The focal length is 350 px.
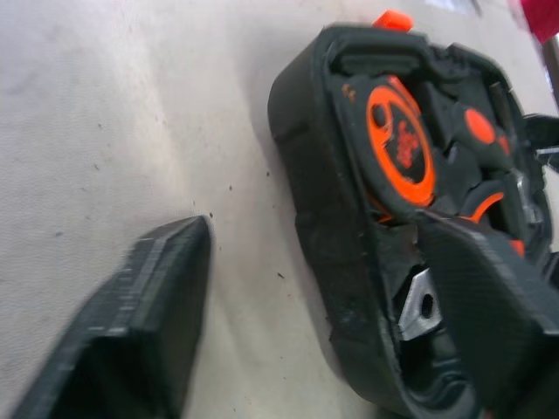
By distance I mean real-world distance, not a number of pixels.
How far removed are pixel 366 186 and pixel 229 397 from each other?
0.244ft

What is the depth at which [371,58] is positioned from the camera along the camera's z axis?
136 millimetres

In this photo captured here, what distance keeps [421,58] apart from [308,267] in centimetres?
11.2

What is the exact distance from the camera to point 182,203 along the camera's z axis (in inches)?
4.08

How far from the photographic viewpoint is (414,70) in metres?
0.162

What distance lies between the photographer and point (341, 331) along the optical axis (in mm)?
114

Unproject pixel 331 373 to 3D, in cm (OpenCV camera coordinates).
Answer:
(1.8, 5.7, 12.1)

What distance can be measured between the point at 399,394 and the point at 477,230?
5.6cm

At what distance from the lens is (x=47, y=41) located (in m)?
0.092

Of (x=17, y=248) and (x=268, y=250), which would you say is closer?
(x=17, y=248)

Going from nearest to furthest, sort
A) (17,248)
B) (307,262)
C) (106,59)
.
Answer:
(17,248) → (106,59) → (307,262)

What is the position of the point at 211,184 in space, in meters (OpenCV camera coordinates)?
(-0.022, -0.008, 0.111)

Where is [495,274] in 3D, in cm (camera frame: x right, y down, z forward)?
(4.1, 1.2, 6.4)

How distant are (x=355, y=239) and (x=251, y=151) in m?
0.049

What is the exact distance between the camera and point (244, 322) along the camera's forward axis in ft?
0.347

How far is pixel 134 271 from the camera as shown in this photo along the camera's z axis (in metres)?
0.066

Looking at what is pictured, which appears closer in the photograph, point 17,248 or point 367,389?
point 17,248

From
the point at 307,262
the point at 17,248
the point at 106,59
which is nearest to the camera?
the point at 17,248

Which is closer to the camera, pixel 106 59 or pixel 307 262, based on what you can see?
pixel 106 59

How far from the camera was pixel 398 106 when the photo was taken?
0.136 meters

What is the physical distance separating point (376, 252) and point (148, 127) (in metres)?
0.079

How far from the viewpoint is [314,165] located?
111 mm

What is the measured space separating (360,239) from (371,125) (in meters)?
0.041
